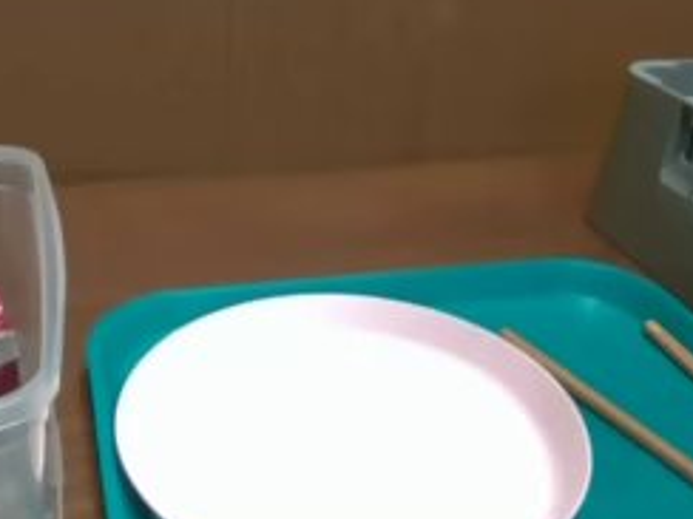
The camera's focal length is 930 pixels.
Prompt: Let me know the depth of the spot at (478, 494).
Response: 0.354 metres.

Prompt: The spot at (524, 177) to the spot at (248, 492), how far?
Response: 0.392 metres.

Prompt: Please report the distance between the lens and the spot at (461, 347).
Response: 0.421 metres.

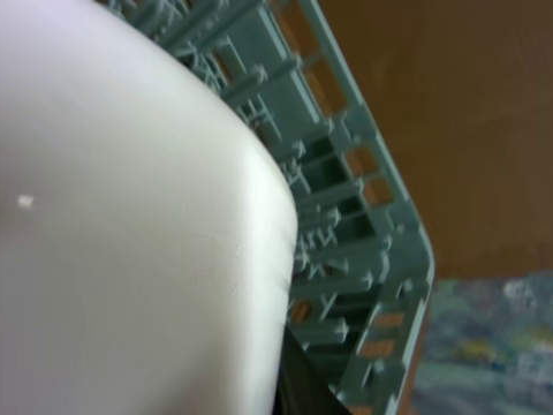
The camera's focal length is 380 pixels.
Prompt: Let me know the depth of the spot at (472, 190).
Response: 0.470 metres.

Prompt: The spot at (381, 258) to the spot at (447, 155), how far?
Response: 0.185 metres.

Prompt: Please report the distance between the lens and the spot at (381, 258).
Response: 0.361 metres.

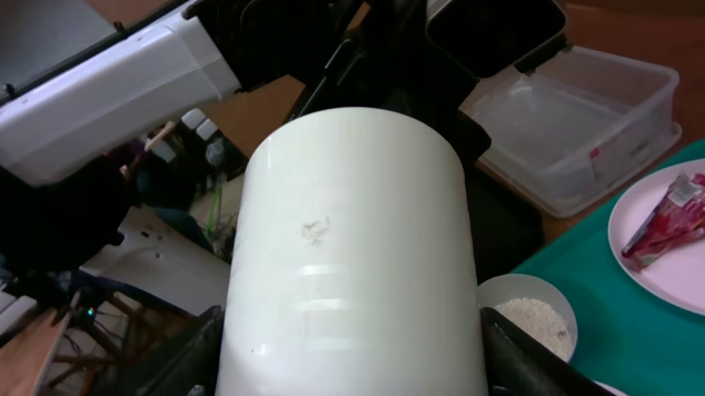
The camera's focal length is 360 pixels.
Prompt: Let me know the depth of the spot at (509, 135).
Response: 0.621 metres.

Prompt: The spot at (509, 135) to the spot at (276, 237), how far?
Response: 0.623 metres.

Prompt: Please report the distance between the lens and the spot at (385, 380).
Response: 0.066 metres.

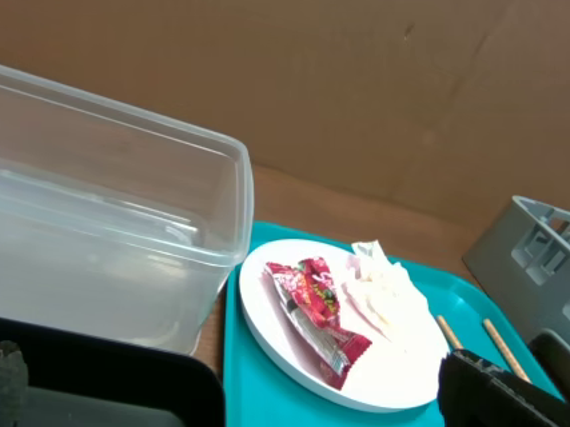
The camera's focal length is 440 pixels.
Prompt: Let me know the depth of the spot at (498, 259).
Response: 0.554 metres.

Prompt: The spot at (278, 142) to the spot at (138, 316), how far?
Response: 0.403 metres.

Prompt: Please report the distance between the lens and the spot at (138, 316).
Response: 0.246 metres.

